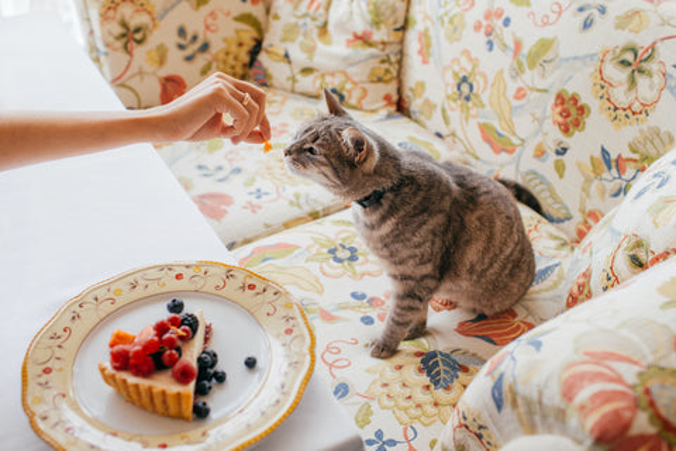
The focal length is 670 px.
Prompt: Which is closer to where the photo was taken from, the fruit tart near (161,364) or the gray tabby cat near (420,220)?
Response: The fruit tart.

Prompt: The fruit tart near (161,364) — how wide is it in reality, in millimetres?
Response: 99mm.

